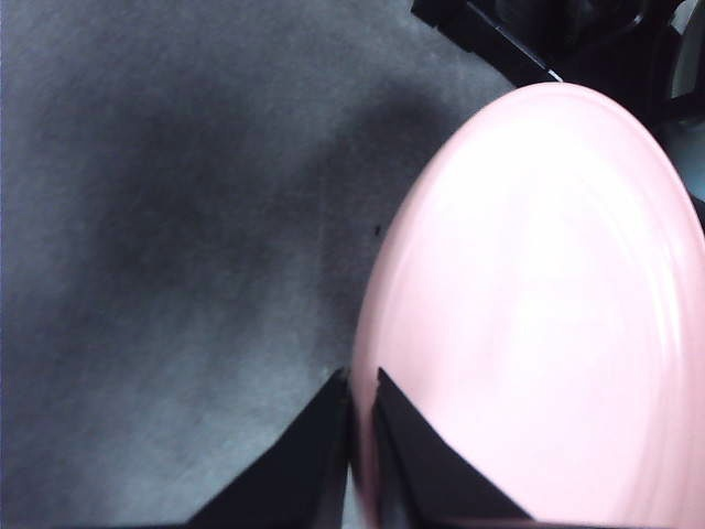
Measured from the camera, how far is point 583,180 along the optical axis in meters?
0.203

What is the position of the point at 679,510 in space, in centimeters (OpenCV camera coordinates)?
(13.3, 10.3, 20.9)

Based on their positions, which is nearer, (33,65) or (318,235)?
(33,65)

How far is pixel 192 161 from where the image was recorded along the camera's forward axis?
200mm

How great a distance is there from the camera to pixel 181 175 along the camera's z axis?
19.8 cm

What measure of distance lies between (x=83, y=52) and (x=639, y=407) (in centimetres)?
25.9

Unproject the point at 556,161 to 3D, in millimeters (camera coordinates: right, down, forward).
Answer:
(75, -40, 193)

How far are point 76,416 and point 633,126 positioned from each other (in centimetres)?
24.1

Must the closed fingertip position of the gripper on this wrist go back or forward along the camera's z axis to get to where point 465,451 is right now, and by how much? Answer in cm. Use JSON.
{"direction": "forward", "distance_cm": 2.2}

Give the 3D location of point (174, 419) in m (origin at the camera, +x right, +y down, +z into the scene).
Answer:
(-0.072, 0.059, 0.193)

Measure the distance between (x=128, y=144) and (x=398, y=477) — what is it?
163 millimetres

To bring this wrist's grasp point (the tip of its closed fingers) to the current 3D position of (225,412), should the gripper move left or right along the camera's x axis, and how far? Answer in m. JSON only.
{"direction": "left", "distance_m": 0.056}

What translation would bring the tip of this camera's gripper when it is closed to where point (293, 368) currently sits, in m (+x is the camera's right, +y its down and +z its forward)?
(-0.030, 0.016, 0.095)

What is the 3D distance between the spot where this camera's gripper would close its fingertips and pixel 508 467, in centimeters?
6.4

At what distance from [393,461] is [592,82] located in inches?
12.21

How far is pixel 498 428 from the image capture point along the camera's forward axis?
15.4cm

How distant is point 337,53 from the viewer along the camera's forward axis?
23.6 cm

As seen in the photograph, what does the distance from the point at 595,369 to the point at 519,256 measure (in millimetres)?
60

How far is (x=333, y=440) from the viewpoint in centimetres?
8.9

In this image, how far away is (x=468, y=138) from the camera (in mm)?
162

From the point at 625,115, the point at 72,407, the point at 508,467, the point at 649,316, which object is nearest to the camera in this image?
the point at 508,467

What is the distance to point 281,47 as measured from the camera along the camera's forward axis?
0.727 feet

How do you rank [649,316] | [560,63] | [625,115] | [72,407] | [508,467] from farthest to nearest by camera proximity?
[560,63], [649,316], [625,115], [72,407], [508,467]

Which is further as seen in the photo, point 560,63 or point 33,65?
point 560,63

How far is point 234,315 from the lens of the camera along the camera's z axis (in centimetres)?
20.6

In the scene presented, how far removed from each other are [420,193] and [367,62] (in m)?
0.137

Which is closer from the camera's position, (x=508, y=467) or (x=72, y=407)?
(x=508, y=467)
